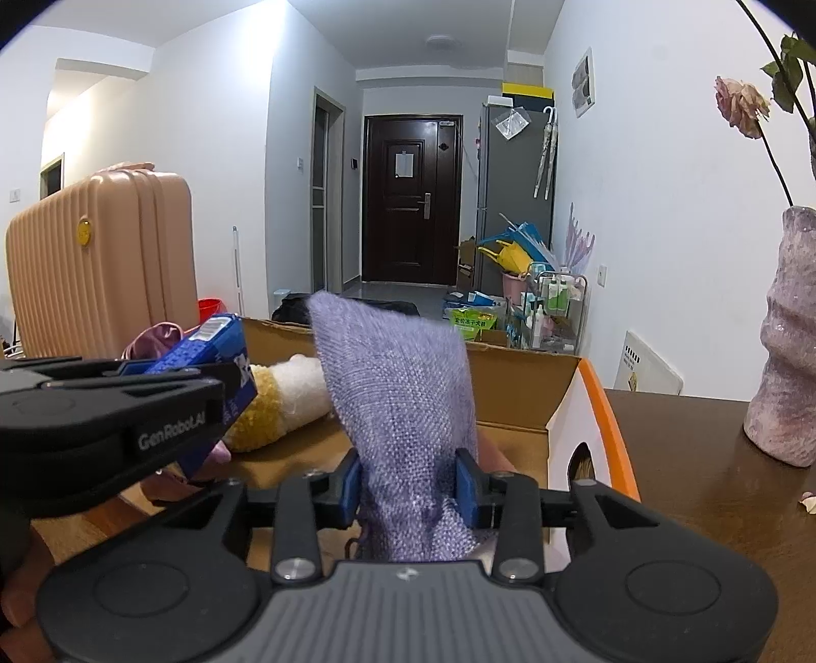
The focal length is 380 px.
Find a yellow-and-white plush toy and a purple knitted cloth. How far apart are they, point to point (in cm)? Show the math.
Yellow-and-white plush toy: at (293, 394), depth ≈ 26.1 cm
Purple knitted cloth: at (398, 374), depth ≈ 13.1 cm
Difference across the image ≈ 8.0 cm
Depth difference = 26.1 - 13.1 = 13.0 cm
Total distance = √(difference across the image² + depth difference²) = √(8.0² + 13.0²) = 15.3 cm
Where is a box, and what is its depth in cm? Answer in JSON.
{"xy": [542, 408], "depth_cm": 28.6}
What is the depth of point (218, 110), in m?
2.015
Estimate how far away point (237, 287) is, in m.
2.541
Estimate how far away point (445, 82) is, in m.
3.408
